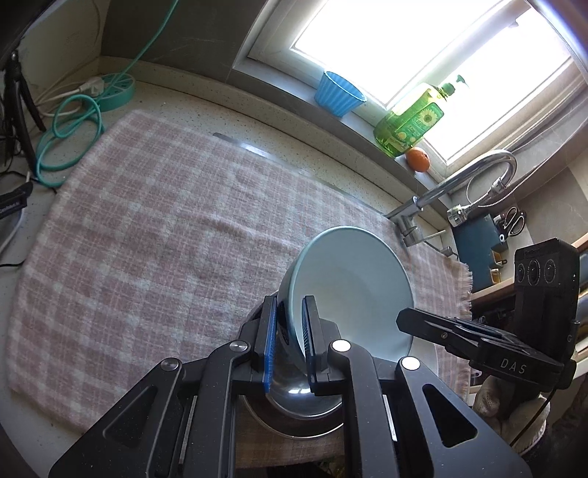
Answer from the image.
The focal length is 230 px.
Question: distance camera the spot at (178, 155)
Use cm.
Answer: 27 centimetres

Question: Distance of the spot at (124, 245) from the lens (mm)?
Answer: 193 millimetres

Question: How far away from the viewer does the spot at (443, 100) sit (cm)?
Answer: 33 centimetres

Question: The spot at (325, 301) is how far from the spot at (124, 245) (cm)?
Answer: 21 centimetres

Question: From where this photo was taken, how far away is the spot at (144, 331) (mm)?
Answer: 174 millimetres

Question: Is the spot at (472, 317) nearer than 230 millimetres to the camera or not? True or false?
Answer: False

